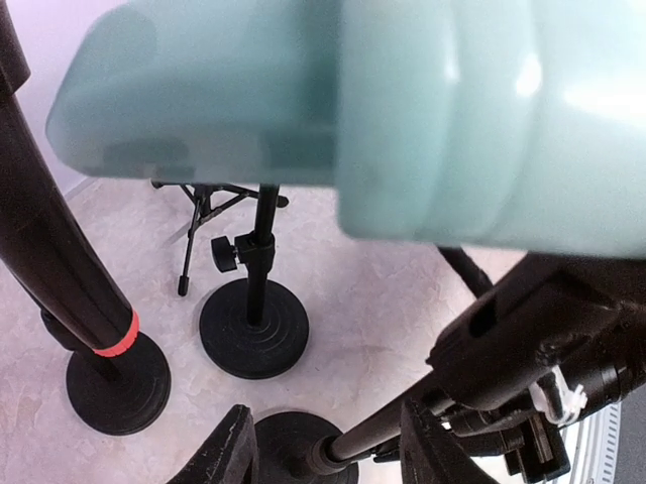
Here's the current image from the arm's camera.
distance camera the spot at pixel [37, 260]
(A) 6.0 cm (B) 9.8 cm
(B)
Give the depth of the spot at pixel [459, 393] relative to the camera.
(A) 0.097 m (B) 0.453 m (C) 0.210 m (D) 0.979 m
(A)
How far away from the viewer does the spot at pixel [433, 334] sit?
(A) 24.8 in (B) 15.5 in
(B)
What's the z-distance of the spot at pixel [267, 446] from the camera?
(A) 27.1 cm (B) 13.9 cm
(A)
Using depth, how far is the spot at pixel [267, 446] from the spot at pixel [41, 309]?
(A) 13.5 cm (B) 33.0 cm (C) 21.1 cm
(C)
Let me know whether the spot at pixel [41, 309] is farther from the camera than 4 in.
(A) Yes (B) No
(A)
